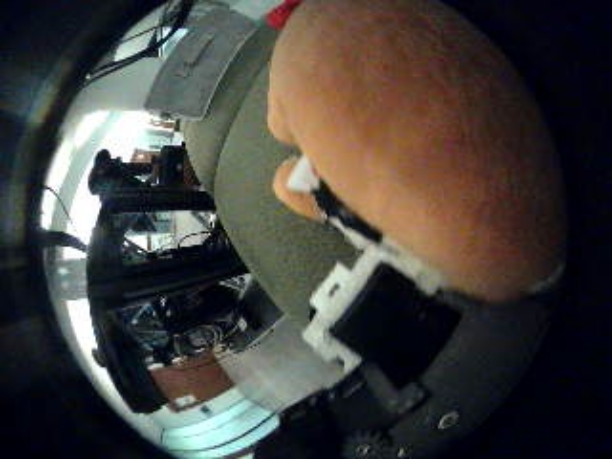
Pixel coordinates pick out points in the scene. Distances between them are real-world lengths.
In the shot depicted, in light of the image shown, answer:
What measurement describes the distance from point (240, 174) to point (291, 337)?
986 millimetres

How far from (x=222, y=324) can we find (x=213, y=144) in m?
0.592

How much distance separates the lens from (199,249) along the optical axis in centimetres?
47.7

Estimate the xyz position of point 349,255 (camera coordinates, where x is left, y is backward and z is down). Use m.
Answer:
(-0.034, -0.101, 0.022)

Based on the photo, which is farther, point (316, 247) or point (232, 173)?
point (232, 173)

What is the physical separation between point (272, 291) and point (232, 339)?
0.626 m

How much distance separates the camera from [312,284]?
12.0cm

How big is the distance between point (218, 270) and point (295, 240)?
18.8 centimetres

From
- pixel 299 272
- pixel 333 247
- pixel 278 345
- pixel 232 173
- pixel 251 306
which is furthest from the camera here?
pixel 278 345

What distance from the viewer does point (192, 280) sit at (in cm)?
18.4

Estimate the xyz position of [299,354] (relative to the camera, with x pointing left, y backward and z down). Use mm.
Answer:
(26, -745, 862)

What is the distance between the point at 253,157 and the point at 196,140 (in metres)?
0.325

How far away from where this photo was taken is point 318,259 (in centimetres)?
11.5

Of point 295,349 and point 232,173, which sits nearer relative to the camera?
point 232,173

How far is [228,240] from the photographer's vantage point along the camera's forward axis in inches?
15.87

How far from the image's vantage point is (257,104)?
0.486 ft

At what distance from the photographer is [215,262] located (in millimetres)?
228

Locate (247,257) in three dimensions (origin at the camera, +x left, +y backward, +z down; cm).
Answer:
(7.4, -18.1, 4.2)

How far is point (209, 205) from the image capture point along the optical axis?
1.264ft

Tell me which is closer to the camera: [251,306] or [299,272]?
[299,272]

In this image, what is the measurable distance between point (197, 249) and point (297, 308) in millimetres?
523

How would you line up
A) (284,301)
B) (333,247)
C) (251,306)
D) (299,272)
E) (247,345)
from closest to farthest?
(333,247)
(299,272)
(284,301)
(251,306)
(247,345)

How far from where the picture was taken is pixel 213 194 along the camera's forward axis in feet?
0.858
